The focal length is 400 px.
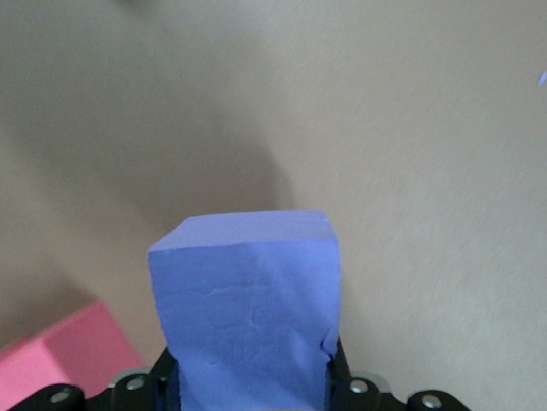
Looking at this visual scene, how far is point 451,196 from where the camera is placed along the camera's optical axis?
0.225 metres

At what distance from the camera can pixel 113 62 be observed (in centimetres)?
23.6

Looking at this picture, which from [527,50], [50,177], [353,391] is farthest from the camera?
[50,177]

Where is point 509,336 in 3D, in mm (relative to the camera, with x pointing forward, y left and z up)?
(231, -142, -79)

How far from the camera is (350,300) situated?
0.238 m

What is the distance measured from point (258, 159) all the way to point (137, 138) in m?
0.075

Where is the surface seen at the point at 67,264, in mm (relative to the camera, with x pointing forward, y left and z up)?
(254, 132, -38)

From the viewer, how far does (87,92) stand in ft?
0.786

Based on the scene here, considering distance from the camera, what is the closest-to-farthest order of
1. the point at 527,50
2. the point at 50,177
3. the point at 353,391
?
the point at 353,391 → the point at 527,50 → the point at 50,177

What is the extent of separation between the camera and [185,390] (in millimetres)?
128

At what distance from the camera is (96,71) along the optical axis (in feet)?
0.779

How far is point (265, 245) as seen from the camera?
119 millimetres

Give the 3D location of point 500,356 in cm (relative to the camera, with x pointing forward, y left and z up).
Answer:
(23.3, -13.8, -9.2)

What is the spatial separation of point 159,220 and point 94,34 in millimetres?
116

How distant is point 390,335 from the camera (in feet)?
0.782

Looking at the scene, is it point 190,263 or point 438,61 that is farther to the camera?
point 438,61

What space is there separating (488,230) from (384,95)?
9.9cm

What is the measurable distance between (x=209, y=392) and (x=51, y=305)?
0.181 meters

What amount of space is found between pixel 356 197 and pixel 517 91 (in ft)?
0.347

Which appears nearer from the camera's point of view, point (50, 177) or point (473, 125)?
point (473, 125)

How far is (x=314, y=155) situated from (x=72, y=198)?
0.500ft

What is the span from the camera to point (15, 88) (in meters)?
0.244

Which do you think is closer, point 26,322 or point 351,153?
point 351,153
